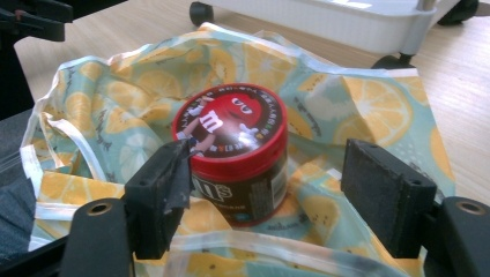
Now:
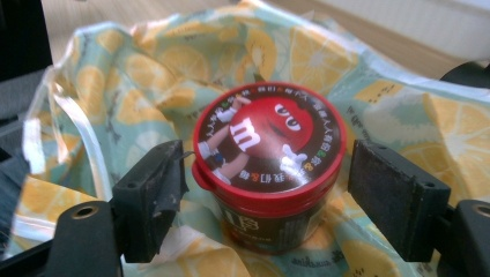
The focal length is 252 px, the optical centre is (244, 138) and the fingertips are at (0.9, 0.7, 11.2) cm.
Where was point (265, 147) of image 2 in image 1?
[227, 127]
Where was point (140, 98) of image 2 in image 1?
[124, 112]
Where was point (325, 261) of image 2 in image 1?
[294, 223]
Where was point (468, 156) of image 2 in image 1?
[372, 114]
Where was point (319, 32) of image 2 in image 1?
[264, 44]
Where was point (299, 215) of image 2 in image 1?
[260, 176]
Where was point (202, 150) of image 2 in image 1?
[180, 137]
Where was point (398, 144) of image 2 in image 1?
[335, 121]
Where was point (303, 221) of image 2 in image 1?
[265, 184]
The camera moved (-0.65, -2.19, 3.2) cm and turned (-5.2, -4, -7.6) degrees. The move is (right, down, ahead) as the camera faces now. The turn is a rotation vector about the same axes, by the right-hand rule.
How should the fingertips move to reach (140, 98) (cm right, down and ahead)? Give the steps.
In image 1: (124, 112)
Lens distortion: small
Corrected for the turn = (124, 112) rotated by (5.2, 4, 7.6) degrees = (149, 75)
Disparity in y = 75 − 98 = -23 px
Pixels from centre = 75 − 138 = -63 px
Depth = (focal length × move down − pixels from centre × move ahead) / disparity = (252 × (-2.19) − (-63) × 3.2) / (-23) = (-551.88 − (-201.6)) / (-23) = -350.28 / (-23) = 15.2 cm
Right of the camera = (x − centre x) × depth / focal length = (140 − 244) × 15.2 / 252 = -6.3 cm
Down from the camera = (y − centre y) × depth / focal length = (98 − 138) × 15.2 / 252 = -2.4 cm
From the fingertips = (right, down, depth) − fingertips = (-6.3, -2.4, 15.2) − (0.9, 0.7, 11.2) = (-7.2, -3.1, 4.0) cm
Would the fingertips close on that exact spot? no
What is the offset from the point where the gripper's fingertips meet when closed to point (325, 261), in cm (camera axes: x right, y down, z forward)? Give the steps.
In image 1: (294, 223)
Lens distortion: small
Corrected for the turn = (294, 223) rotated by (5.2, 4, 7.6) degrees = (301, 206)
Disparity in y = 206 − 261 = -55 px
Pixels from centre = 206 − 138 = 68 px
Depth = (focal length × move down − pixels from centre × move ahead) / disparity = (252 × (-2.19) − 68 × 3.2) / (-55) = (-551.88 − 217.6) / (-55) = -769.48 / (-55) = 14.0 cm
Right of the camera = (x − centre x) × depth / focal length = (325 − 244) × 14.0 / 252 = 4.5 cm
Down from the camera = (y − centre y) × depth / focal length = (261 − 138) × 14.0 / 252 = 6.8 cm
From the fingertips = (right, down, depth) − fingertips = (4.5, 6.8, 14.0) − (0.9, 0.7, 11.2) = (3.6, 6.1, 2.8) cm
Would the fingertips close on that exact spot? no
